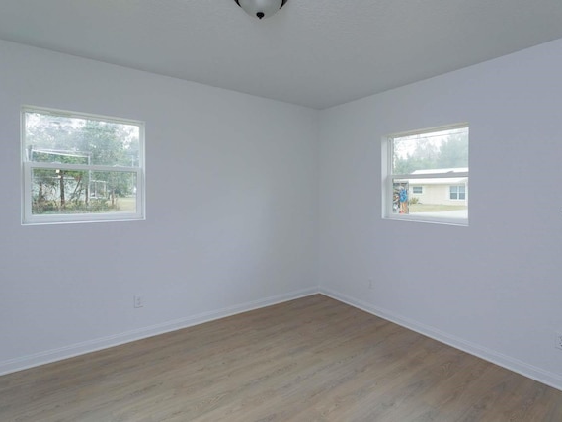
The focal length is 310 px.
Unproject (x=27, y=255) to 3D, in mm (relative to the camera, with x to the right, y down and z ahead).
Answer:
(-2067, 362, 2547)

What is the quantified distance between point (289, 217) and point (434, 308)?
1.99 meters

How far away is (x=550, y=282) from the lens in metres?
2.37

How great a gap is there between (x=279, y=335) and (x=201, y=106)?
8.37ft

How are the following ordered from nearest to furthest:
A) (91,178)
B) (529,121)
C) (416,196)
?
(529,121), (91,178), (416,196)

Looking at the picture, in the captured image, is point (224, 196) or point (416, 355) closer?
point (416, 355)

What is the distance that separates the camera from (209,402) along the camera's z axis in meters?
2.16

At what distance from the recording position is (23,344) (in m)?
2.55

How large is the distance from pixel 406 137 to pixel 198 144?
2.31 meters

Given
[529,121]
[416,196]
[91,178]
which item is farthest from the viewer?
[416,196]

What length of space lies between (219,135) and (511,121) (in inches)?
109

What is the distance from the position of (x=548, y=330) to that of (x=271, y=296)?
9.01ft

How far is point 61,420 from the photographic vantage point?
1988 millimetres

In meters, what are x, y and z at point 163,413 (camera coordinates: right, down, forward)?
(-0.77, 1.33, 2.06)

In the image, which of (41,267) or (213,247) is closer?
(41,267)

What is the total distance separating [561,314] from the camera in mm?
2326

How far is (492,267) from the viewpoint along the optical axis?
106 inches

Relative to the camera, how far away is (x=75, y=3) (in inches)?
75.9

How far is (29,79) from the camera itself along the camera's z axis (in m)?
2.51

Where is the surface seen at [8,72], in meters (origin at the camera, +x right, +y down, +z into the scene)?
(-2.12, -1.08, 2.44)

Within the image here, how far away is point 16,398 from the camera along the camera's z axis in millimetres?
2185

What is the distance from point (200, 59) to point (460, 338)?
346 centimetres
